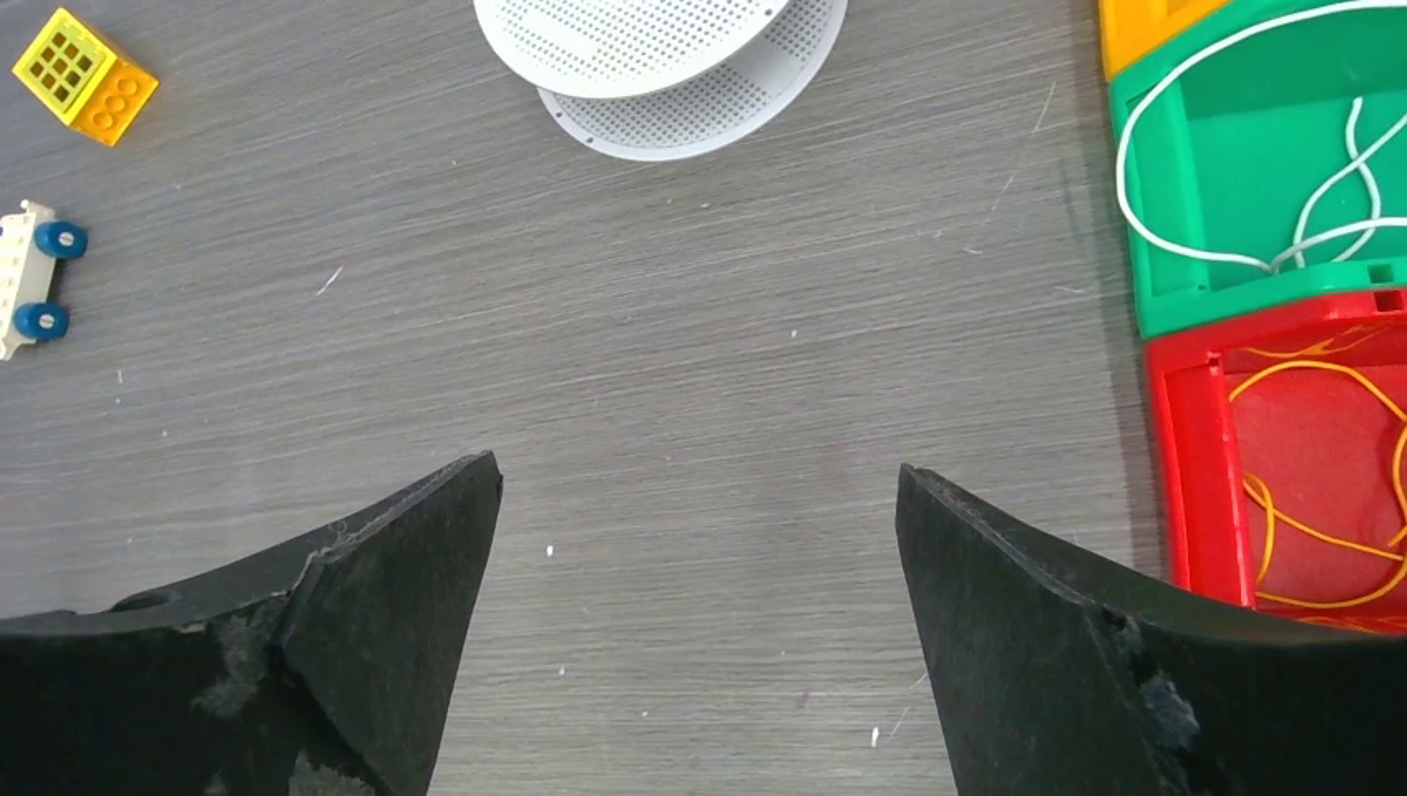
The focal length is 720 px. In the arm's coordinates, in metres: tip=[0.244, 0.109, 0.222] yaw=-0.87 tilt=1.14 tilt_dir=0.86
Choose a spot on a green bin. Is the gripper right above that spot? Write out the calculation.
Green bin: at (1162, 199)
Spot straight below the gripper: (842, 530)
Gap right in the picture ≈ 0.141 m
Gap up in the picture ≈ 0.130 m
Picture right, in the arm's axes = (cos(yaw), sin(yaw)) = (cos(-0.87), sin(-0.87)) = (0.645, -0.764)
Picture up, in the arm's axes = (-sin(yaw), cos(yaw)) = (0.764, 0.645)
Move = gap right · picture right + gap up · picture up = 0.141 · (0.645, -0.764) + 0.130 · (0.764, 0.645) = (0.190, -0.024) m
Goal = tip + move = (0.244, 0.109) + (0.190, -0.024) = (0.434, 0.085) m
Distance to move = √(0.190² + (-0.024)²) = 0.192 m
Lined up (within 0.02 m)? 0.192 ≥ 0.02, so no
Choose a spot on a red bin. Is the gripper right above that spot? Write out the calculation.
Red bin: at (1323, 468)
Spot straight below the gripper: (842, 530)
Gap right in the picture ≈ 0.195 m
Gap up in the picture ≈ 0.022 m
Picture right, in the arm's axes = (cos(yaw), sin(yaw)) = (cos(-0.87), sin(-0.87)) = (0.645, -0.764)
Picture up, in the arm's axes = (-sin(yaw), cos(yaw)) = (0.764, 0.645)
Move = gap right · picture right + gap up · picture up = 0.195 · (0.645, -0.764) + 0.022 · (0.764, 0.645) = (0.143, -0.135) m
Goal = tip + move = (0.244, 0.109) + (0.143, -0.135) = (0.387, -0.026) m
Distance to move = √(0.143² + (-0.135)²) = 0.197 m
Lined up (within 0.02 m)? 0.197 ≥ 0.02, so no
